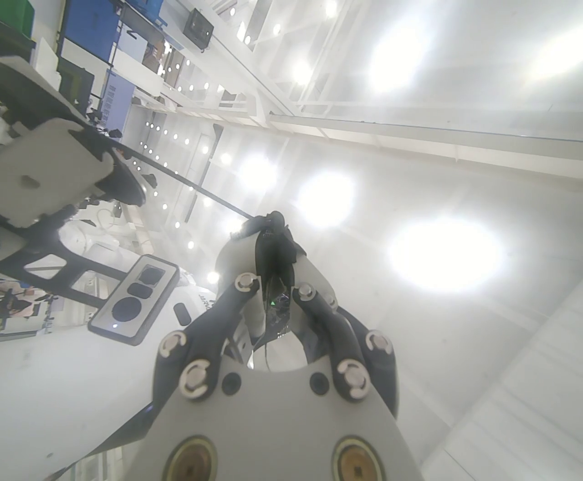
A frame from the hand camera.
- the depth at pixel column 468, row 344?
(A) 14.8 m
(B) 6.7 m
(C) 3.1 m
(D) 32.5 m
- C
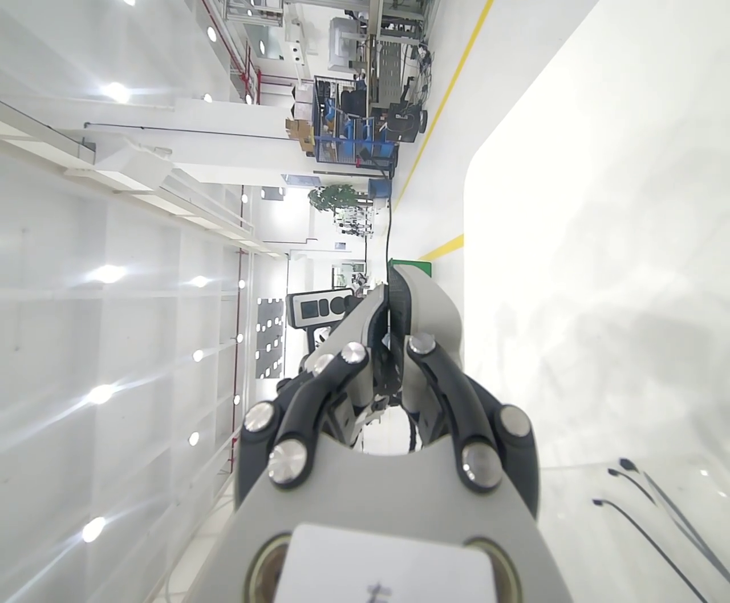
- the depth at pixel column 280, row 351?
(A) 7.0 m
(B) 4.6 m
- A
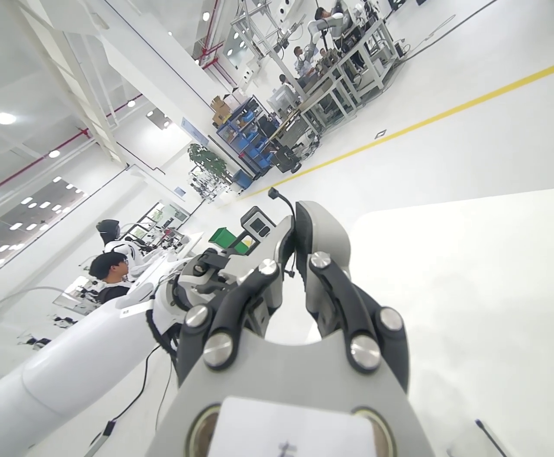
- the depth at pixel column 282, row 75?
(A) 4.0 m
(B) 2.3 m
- A
